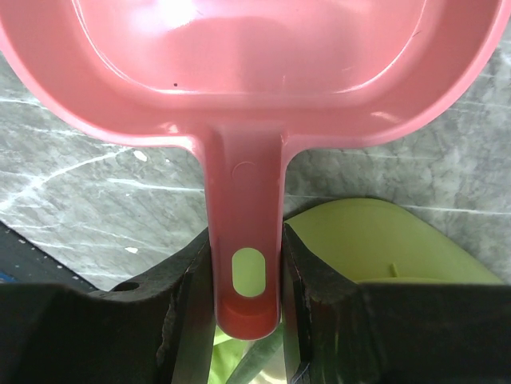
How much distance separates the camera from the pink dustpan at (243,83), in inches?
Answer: Approx. 5 inches
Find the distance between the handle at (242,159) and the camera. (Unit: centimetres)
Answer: Approx. 10 centimetres
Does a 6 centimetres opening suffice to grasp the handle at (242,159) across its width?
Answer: Yes
